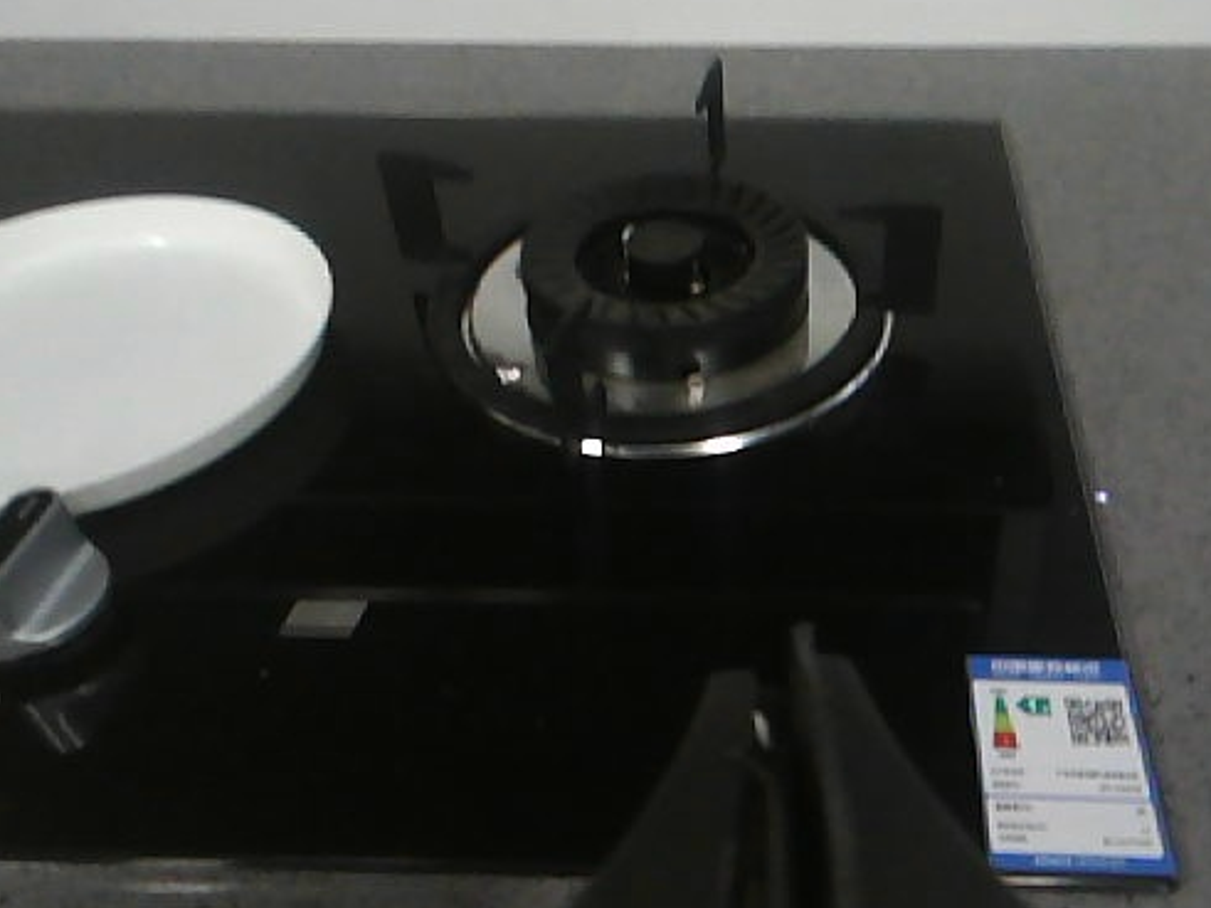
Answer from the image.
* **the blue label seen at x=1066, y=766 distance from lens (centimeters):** 33
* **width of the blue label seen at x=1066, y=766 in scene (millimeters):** 47
